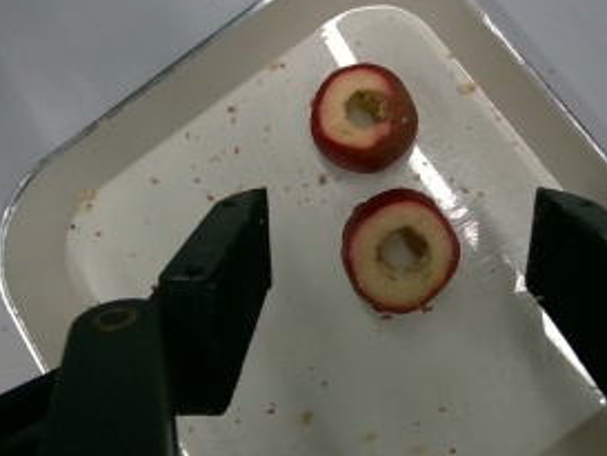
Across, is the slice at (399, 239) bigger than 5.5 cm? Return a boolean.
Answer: false
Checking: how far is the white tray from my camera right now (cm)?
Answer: about 13.0 cm
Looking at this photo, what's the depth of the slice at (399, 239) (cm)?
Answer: about 12.3 cm
